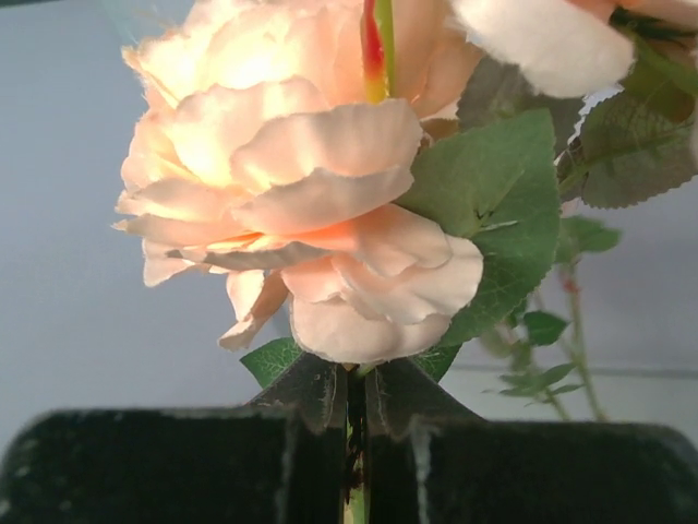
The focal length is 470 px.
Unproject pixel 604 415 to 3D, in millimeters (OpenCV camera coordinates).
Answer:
(406, 243, 730)

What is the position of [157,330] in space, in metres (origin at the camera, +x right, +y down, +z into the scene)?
(-0.393, 0.140, 0.976)

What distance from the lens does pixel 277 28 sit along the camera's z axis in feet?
0.261

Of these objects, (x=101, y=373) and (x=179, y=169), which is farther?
(x=101, y=373)

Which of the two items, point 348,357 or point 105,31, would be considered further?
point 105,31

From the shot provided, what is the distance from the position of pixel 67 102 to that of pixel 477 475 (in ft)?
3.301

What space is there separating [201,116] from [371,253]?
0.037 meters

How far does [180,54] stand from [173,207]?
0.096 ft

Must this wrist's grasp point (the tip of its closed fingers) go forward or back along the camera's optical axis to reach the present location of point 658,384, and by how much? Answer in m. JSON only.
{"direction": "forward", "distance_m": 0.587}

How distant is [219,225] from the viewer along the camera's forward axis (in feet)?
0.277

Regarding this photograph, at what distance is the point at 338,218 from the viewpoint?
79mm

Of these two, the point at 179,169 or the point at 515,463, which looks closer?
the point at 515,463

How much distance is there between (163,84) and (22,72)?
3.023ft

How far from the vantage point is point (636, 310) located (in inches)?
29.17

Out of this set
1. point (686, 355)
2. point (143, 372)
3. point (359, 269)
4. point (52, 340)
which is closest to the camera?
point (359, 269)

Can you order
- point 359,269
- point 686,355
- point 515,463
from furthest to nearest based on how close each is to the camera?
point 686,355
point 359,269
point 515,463

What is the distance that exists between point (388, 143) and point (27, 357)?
0.919m

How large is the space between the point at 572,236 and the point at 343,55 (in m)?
0.393

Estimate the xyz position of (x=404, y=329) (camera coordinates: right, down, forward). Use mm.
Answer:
(10, 13, 89)

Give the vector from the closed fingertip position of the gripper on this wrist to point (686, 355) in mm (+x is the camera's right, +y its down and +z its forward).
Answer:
(541, 133, 585)

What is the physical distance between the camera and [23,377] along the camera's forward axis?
2.580 feet

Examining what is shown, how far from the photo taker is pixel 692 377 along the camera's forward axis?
2.380 ft

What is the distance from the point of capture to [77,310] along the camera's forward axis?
860mm

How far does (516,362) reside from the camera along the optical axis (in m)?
0.421

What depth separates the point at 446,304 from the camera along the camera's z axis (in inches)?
3.34

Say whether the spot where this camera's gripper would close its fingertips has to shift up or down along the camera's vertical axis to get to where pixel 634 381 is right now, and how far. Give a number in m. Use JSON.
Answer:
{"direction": "down", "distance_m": 0.181}

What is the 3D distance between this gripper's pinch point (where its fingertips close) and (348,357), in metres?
0.060
